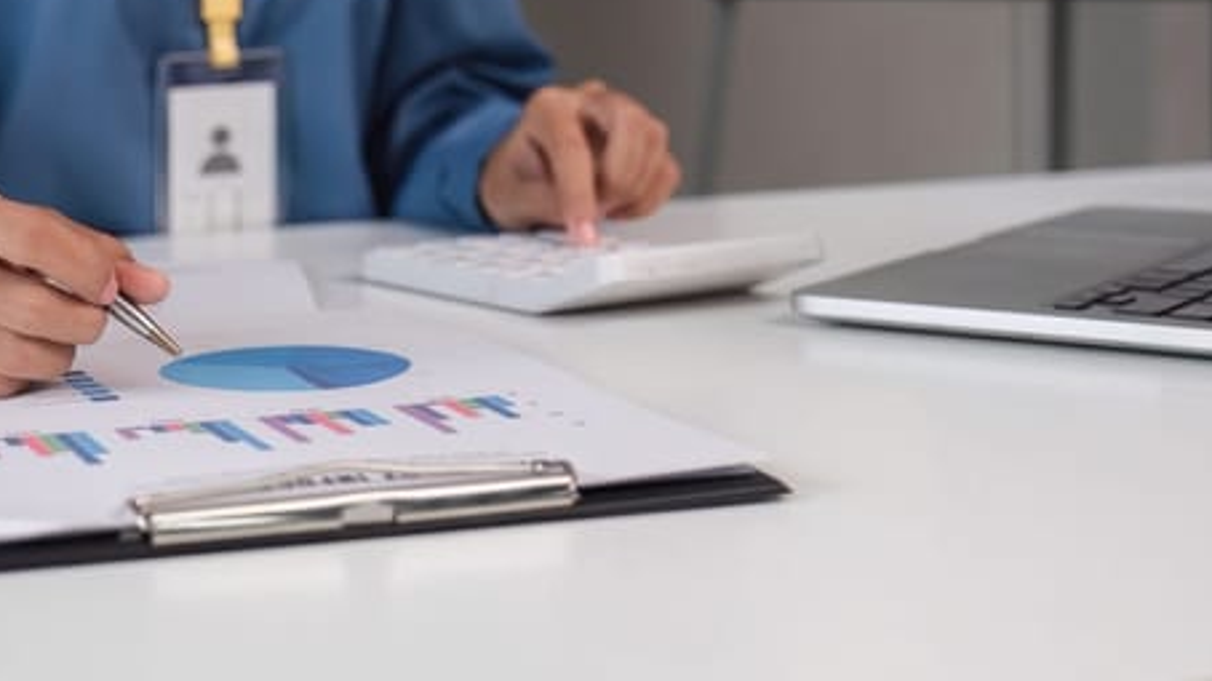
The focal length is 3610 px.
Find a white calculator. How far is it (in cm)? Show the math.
Pixel: (583, 265)
Endpoints: (364, 271), (818, 255)
Apparent size = sqrt((818 - 364)^2 + (271 - 255)^2) = 454 px
Actual size: about 15.8 cm
Distance = focal length * actual size / apparent size = 3610 * 15.8 / 454 = 125.6 cm
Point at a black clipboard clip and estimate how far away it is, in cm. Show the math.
Pixel: (353, 498)
Endpoints: (134, 514), (577, 482)
Apparent size = sqrt((577 - 134)^2 + (514 - 482)^2) = 444 px
Actual size: about 11.1 cm
Distance = focal length * actual size / apparent size = 3610 * 11.1 / 444 = 90.2 cm
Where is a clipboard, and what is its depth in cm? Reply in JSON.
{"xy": [238, 503], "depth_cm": 89.5}
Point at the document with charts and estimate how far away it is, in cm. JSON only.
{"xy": [241, 420], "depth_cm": 98.2}
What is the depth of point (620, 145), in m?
1.362
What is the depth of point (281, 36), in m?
1.566
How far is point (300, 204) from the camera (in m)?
1.603
